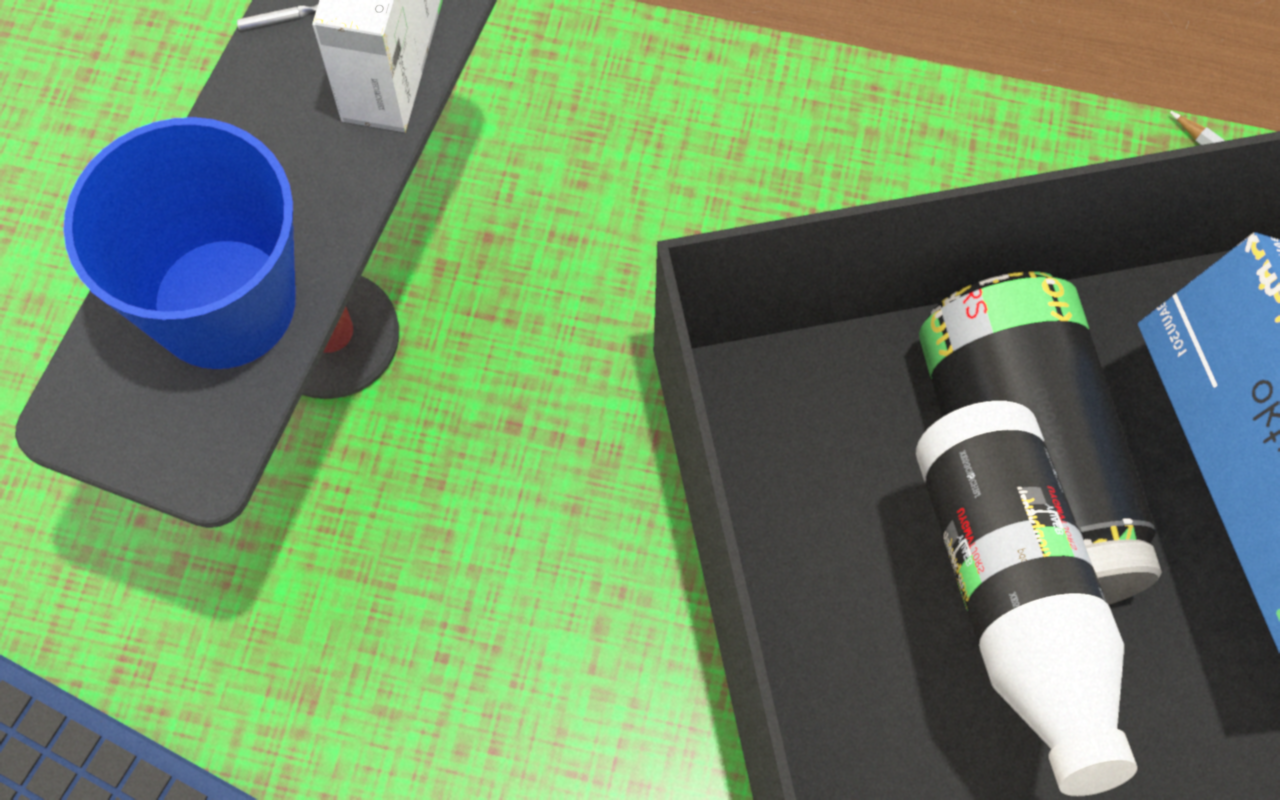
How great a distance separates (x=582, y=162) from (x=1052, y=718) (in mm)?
396

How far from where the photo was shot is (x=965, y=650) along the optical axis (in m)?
0.80

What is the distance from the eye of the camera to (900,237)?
78.0 centimetres

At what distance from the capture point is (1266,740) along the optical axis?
780 millimetres

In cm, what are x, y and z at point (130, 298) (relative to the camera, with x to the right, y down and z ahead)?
(-19.8, -3.9, 65.9)

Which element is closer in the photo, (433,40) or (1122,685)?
(433,40)

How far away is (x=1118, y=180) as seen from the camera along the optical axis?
770 mm

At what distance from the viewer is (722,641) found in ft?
2.55

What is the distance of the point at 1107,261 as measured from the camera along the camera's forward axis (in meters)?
0.85

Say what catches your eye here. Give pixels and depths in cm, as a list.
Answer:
- cup (188, 238): 69.1 cm
- bottle (1030, 588): 66.5 cm

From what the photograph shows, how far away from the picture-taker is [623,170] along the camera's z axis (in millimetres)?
893

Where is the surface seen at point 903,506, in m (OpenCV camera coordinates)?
(0.128, 0.052, 0.821)

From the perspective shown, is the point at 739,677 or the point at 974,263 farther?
the point at 974,263

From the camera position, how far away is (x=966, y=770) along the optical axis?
0.77 meters

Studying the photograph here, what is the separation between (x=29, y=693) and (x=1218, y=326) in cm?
56.0

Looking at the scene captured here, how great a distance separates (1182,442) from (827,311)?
186mm

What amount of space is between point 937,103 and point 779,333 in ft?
0.54

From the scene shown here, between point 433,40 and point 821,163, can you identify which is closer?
point 433,40
